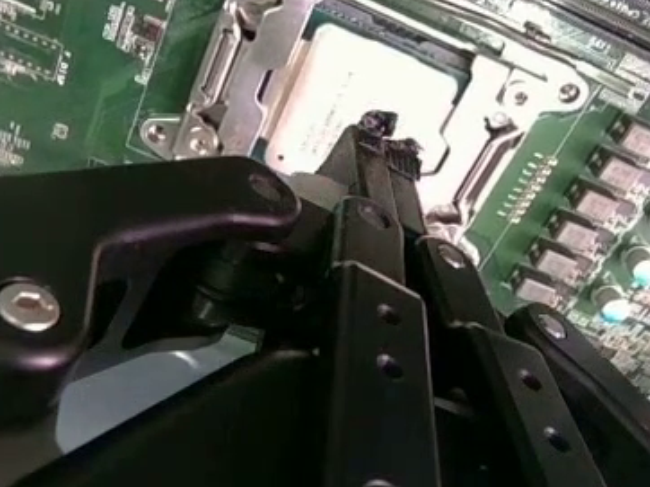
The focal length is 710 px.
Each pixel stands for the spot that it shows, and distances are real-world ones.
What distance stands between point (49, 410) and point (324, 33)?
0.400 ft

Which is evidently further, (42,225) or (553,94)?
(553,94)

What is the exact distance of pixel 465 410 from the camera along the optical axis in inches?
3.74

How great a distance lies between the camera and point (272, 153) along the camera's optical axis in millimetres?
186

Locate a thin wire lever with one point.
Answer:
(464, 8)

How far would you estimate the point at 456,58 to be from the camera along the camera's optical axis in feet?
0.572

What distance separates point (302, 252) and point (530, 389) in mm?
40

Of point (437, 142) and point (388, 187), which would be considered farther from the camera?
point (437, 142)

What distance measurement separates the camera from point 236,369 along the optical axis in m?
0.084

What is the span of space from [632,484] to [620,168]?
0.104 metres

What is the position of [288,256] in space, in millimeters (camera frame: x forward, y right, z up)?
(110, -6, -2)

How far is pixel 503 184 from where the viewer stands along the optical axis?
0.641 ft

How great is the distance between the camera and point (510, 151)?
0.185 m

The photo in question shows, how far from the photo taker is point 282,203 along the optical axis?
0.111m

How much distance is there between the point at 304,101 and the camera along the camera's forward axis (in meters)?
0.179

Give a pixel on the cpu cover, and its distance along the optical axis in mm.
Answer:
[234,53], 175 mm

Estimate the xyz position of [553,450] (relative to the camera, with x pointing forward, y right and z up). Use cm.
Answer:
(8.4, 2.7, -2.4)

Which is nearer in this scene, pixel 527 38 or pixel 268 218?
pixel 268 218

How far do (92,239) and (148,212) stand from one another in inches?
0.43
